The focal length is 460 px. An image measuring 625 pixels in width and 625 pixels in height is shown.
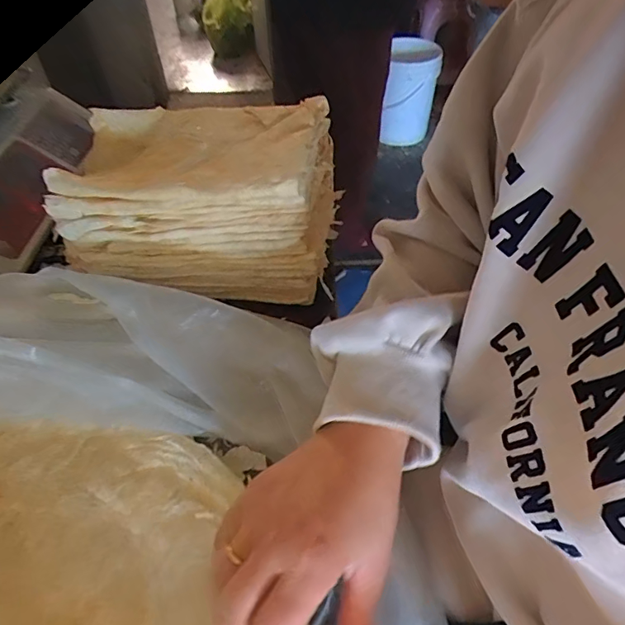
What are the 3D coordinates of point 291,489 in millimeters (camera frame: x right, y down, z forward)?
(-12, 98, 258)

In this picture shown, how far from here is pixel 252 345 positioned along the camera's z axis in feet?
1.337

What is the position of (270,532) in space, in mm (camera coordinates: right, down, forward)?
(-22, 115, 243)

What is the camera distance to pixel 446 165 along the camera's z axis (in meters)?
0.318

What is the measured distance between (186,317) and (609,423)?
31.7cm

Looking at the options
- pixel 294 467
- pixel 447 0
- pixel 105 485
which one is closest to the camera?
pixel 294 467

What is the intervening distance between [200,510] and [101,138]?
463 mm

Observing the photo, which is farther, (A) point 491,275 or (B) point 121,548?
(B) point 121,548

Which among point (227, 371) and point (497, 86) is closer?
point (497, 86)

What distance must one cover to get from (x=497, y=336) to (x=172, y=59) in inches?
99.00

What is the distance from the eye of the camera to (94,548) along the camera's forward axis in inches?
13.17

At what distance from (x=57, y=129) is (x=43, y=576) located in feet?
1.858

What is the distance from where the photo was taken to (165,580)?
0.319m

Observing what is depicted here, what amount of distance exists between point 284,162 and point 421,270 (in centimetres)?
16.7

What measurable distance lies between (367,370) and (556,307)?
0.114 meters

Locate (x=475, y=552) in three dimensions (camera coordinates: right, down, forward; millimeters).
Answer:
(101, 149, 289)

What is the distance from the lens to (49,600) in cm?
31.4

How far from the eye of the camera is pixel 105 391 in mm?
382

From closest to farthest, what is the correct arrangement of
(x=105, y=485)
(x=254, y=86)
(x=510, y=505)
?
(x=510, y=505), (x=105, y=485), (x=254, y=86)

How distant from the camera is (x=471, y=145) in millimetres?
307

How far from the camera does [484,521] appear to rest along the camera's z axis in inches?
11.33

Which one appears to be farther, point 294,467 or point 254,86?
point 254,86

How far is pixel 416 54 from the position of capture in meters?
1.743
